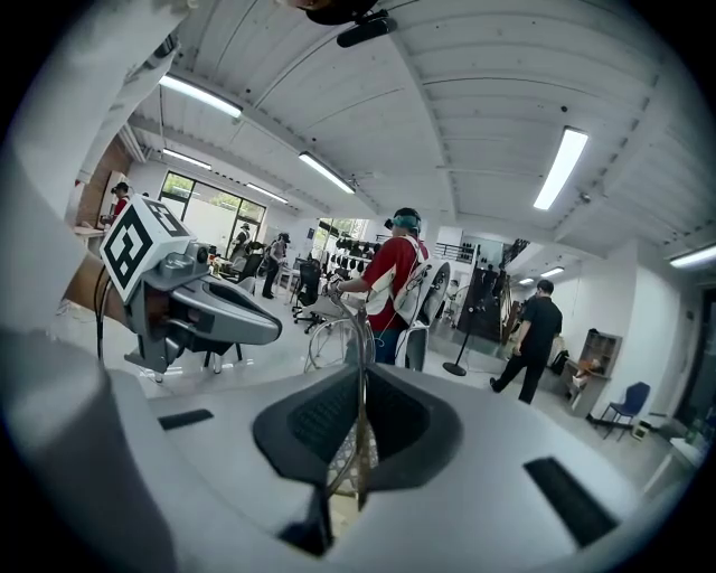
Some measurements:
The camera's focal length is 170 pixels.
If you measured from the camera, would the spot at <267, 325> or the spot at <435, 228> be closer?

The spot at <267, 325>

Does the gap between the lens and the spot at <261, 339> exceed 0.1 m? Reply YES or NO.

YES

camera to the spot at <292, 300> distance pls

3.74 m

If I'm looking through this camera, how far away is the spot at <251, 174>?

2.97 m

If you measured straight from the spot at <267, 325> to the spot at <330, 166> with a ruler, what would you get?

3.30 m

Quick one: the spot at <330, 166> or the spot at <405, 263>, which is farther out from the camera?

The spot at <330, 166>

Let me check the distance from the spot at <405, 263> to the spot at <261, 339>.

0.88 m

